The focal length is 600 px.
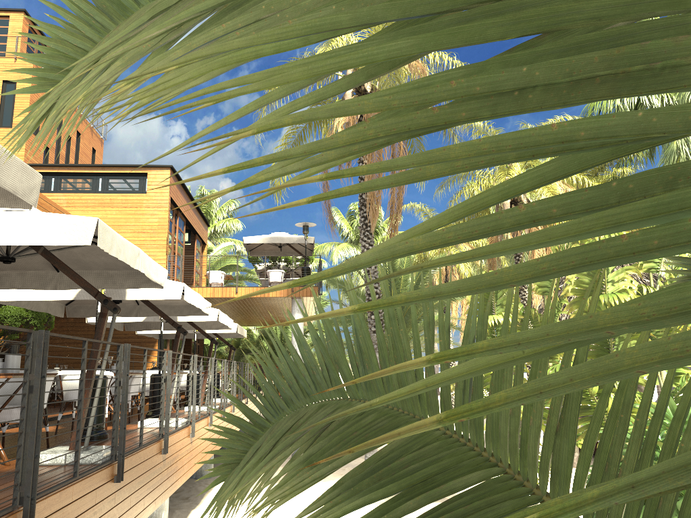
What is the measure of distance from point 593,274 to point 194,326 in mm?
8097

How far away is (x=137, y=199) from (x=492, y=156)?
19.4 meters

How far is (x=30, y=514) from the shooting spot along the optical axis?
133 inches

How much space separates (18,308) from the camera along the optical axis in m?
11.9

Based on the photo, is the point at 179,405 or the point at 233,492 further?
the point at 179,405

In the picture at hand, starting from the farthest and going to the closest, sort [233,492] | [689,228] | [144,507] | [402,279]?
[402,279], [144,507], [233,492], [689,228]

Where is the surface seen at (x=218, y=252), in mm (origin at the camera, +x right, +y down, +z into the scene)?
(-7525, 297, 35396)

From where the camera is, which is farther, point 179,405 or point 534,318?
point 179,405

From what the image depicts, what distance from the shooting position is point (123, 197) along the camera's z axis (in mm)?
18441

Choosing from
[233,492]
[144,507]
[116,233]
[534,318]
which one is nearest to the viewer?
[233,492]

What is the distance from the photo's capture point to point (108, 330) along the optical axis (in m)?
17.6

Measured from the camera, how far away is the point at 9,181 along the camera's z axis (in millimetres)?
3092

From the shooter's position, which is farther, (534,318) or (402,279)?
(402,279)

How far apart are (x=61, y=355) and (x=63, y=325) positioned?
86 cm

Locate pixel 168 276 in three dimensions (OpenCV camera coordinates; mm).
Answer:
(-5676, 918, 19172)

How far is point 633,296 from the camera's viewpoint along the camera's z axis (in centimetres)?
592

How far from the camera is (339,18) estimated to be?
1.28 feet

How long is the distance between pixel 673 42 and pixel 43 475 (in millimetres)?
5096

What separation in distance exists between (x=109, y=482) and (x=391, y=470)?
4.72 metres

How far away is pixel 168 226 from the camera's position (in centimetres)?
1845

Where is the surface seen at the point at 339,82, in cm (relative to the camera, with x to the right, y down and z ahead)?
(0, -12, 45)

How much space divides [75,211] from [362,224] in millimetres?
9060

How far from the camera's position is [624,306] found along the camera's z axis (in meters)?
0.18
